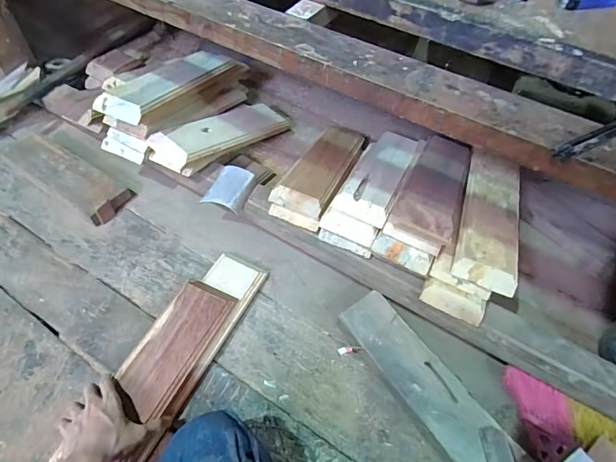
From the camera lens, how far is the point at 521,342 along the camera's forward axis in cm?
66.5

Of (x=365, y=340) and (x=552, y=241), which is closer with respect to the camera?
(x=365, y=340)

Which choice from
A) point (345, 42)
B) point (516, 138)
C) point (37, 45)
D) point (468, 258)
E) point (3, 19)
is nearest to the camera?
point (516, 138)

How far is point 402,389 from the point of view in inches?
25.36

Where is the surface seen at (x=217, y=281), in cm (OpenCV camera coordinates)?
(-18.0, 10.0, 74.6)

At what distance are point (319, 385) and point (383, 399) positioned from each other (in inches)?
4.56

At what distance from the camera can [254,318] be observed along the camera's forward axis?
2.438 ft

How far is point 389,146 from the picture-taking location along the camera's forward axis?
36.74 inches

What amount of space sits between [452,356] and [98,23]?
1.285 meters

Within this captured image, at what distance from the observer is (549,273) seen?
2.811ft

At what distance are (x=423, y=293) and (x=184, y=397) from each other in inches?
17.66

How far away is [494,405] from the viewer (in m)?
0.702

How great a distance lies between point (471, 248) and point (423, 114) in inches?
13.12

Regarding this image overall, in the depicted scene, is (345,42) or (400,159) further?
(400,159)

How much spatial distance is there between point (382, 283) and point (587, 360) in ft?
1.159

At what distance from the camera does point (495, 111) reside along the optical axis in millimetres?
424

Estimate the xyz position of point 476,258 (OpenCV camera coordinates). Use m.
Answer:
(0.287, 0.048, 0.665)

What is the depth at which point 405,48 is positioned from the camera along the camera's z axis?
1306 millimetres

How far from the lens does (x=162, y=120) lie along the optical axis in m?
0.793

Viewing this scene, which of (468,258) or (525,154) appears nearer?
(525,154)

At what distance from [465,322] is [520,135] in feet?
1.222

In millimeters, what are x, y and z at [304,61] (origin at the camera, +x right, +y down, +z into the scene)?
(-5, -208, 470)

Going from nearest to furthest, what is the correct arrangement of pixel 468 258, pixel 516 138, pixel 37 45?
pixel 516 138, pixel 468 258, pixel 37 45
